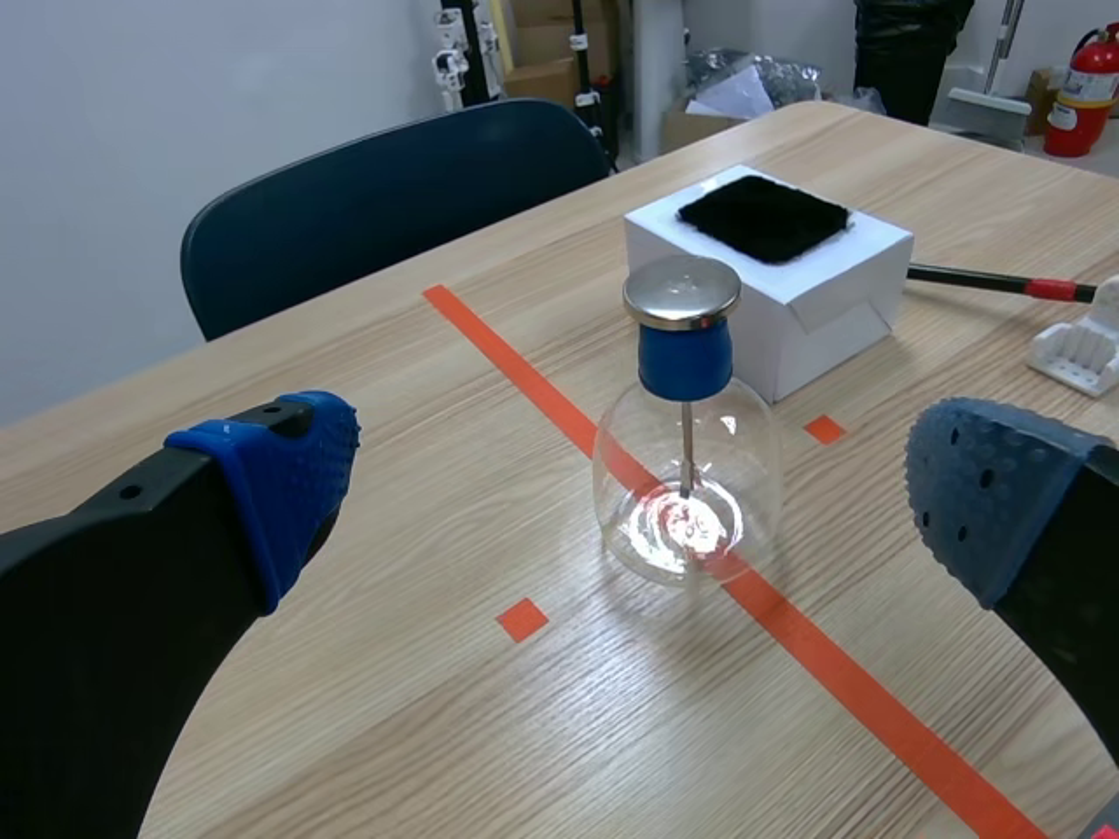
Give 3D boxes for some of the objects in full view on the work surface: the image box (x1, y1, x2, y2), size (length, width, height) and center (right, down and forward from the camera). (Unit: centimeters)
clear glass jar: [593, 379, 782, 586], [8.4, 5.0, 10.1], [6.0, 4.0, 32.6] cm

